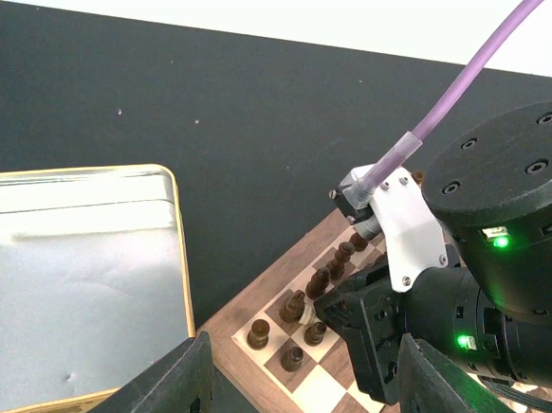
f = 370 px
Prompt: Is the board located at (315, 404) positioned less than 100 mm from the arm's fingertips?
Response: no

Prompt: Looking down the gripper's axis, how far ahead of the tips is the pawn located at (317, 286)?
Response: 7.1 in

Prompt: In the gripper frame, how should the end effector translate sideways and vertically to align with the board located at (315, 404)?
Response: 0.2 in right; 6.5 in down

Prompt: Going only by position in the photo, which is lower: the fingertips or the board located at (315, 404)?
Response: the board located at (315, 404)

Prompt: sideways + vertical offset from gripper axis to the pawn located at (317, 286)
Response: 0.3 in right; 4.0 in down

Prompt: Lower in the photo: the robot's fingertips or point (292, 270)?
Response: the robot's fingertips

